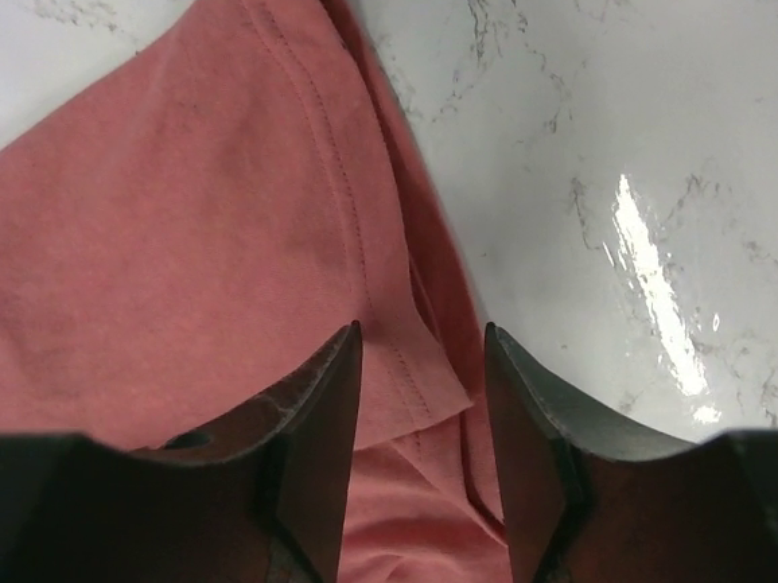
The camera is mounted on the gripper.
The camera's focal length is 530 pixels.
Query: how far left-right is the pink cloth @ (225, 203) relative to the hand
Round it.
Result: left: 0.06 meters
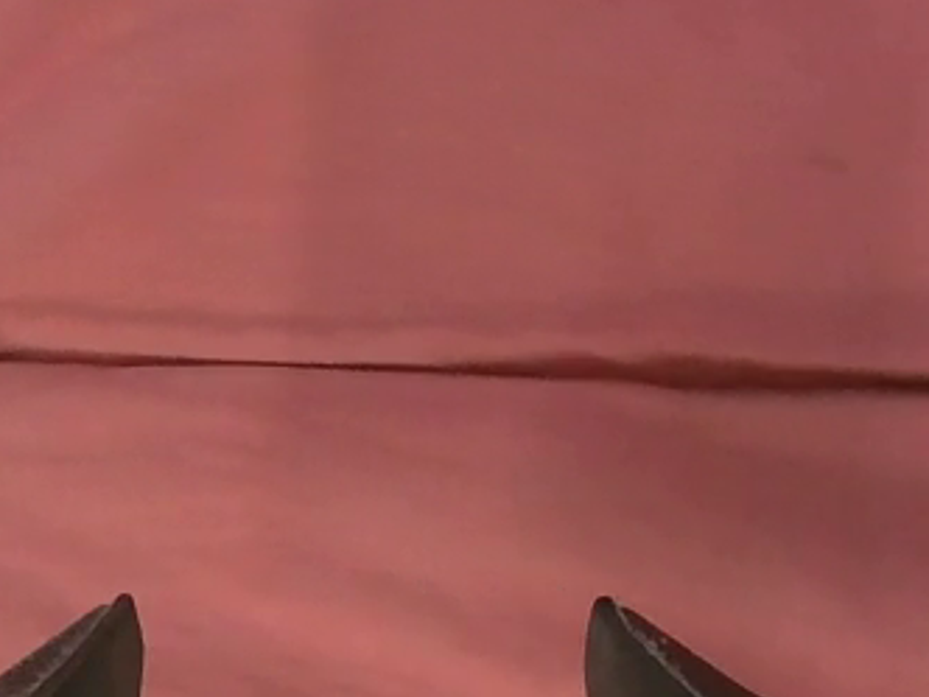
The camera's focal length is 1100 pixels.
Query: how far left-right is the pink cloth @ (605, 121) relative to the hand
Round it.
Result: right: 0.05 meters
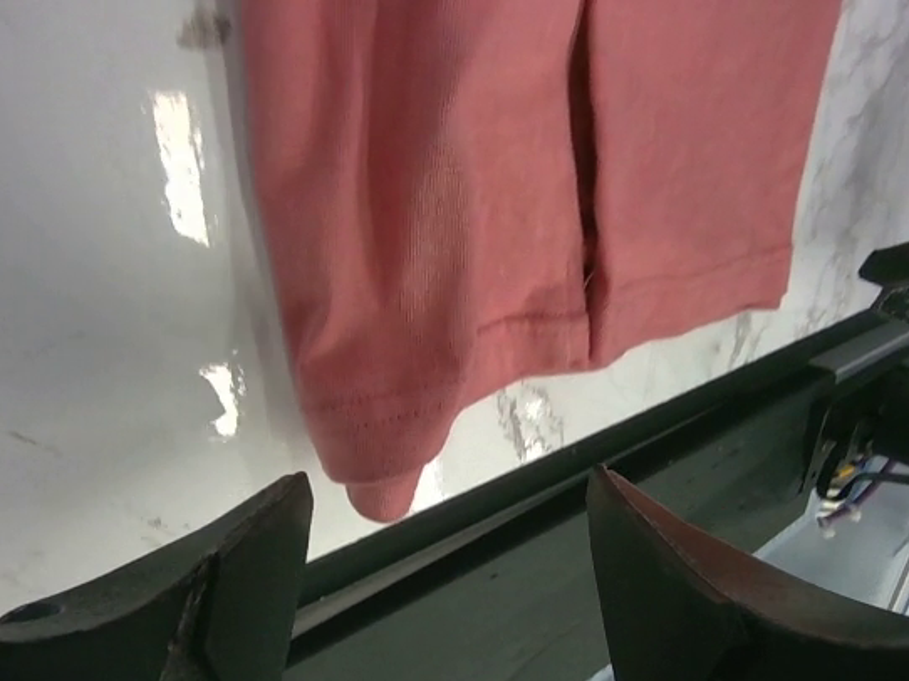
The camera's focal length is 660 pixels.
Query: how far left-right is the pink cloth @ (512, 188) relative to the hand
Round it.
Result: right: 0.02 meters
